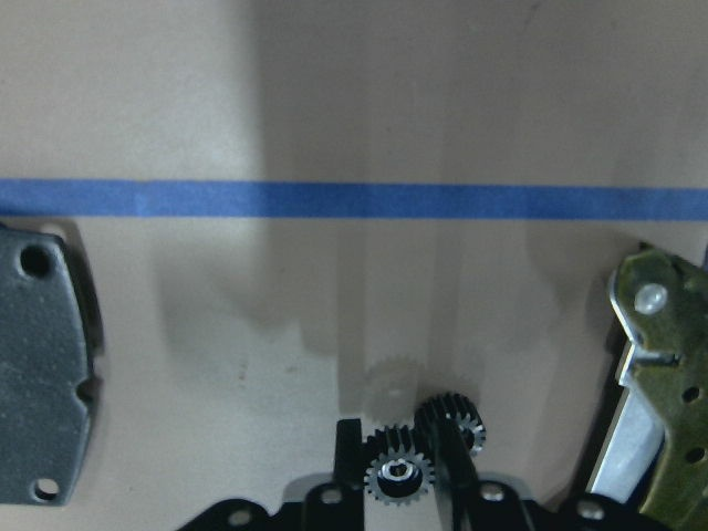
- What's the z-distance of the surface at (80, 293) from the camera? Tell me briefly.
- I'd estimate 13.2 cm.
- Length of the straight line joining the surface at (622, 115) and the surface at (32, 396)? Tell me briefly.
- About 17.5 cm.
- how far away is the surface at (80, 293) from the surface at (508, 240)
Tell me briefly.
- Around 11.7 cm, point to point.
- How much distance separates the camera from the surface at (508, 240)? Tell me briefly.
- The surface at (508, 240) sits about 14.8 cm away.
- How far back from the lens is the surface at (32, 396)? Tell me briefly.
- Looks like 13.7 cm.
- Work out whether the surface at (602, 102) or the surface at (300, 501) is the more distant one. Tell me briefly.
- That's the surface at (602, 102).
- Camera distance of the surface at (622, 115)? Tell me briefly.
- About 13.8 cm.
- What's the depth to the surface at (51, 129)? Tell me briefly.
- 12.2 cm or so.
